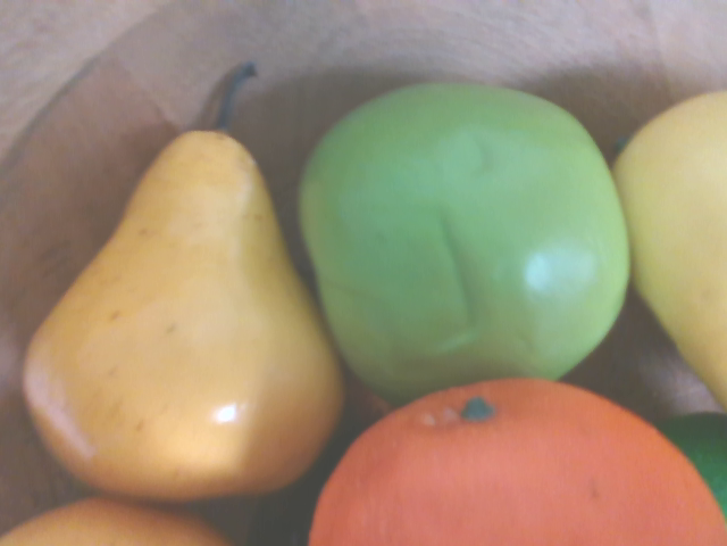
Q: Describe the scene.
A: Several shiny, artificial-looking fruits sit together on a brown wooden surface that looks like a bowl. A yellow pear is on the left, a green apple is near the middle, and an orange is in front of it. More yellow, orange and dark green items are partly visible at the edges.
Q: Depth-wise, the green apple @ [466, 238] or the surface at [81, 145]: which comes first?
A: green apple @ [466, 238]
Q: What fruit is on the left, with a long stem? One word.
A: Pear
Q: Give me the depth of the surface at [599, 373]. [centimeters] Leave out the unit.
A: 18.5
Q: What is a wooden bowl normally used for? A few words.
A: Holding fruit or other food
